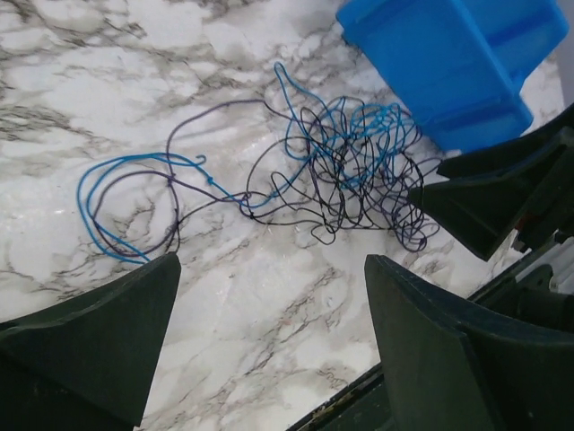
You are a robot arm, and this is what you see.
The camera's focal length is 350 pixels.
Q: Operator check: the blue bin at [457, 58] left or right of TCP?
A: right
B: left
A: A
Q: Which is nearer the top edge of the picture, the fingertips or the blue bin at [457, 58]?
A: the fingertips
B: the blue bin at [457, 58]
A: B
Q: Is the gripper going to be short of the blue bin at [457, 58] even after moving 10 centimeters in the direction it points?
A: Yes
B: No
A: A
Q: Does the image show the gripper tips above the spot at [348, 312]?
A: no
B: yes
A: B
